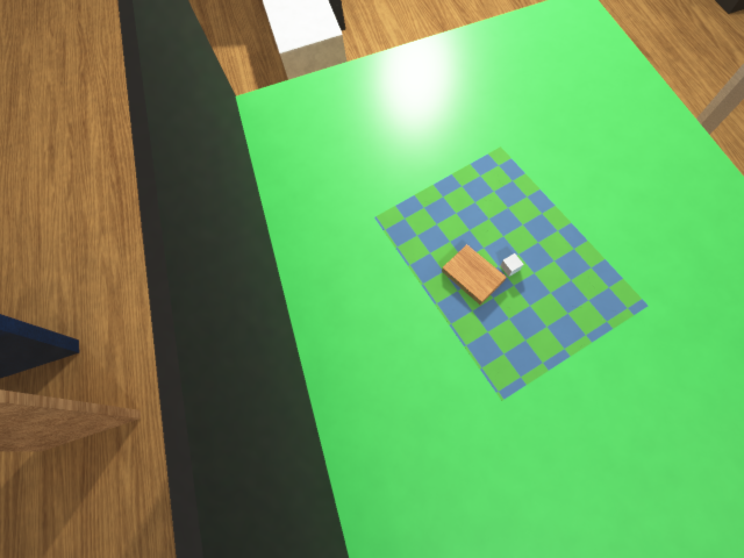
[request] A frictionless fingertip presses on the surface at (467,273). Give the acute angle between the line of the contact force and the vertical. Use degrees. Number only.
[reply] 0
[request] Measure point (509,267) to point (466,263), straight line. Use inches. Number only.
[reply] 3.6
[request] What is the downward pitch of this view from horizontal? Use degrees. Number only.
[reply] 67
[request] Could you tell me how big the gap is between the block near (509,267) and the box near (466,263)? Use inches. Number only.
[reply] 0.6
